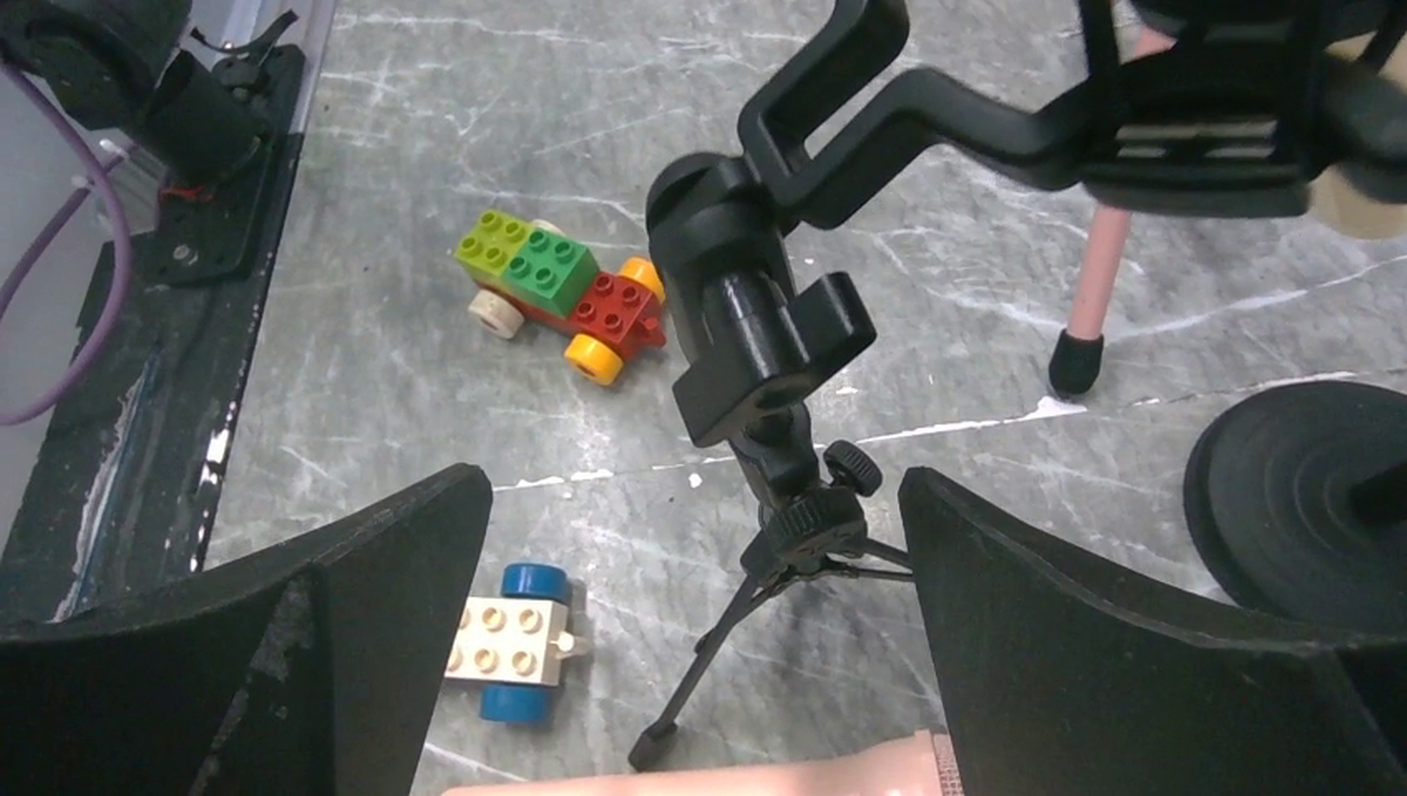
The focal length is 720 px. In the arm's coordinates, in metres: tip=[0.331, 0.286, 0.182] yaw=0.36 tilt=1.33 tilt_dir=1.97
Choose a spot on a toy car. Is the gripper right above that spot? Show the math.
Toy car: at (540, 277)
Where the gripper would land: (752, 584)
Error right in the image ≈ -0.099 m
Error up in the image ≈ 0.147 m
Image right, in the arm's axes = (cos(yaw), sin(yaw)) = (cos(0.36), sin(0.36)) = (0.936, 0.352)
Image up, in the arm's axes = (-sin(yaw), cos(yaw)) = (-0.352, 0.936)
Move = error right · image right + error up · image up = -0.099 · (0.936, 0.352) + 0.147 · (-0.352, 0.936) = (-0.144, 0.103) m
New position = tip + move = (0.331, 0.286) + (-0.144, 0.103) = (0.187, 0.389) m
Distance to move = √((-0.144)² + 0.103²) = 0.177 m
Lined up (within 0.02 m)? 0.177 ≥ 0.02, so no
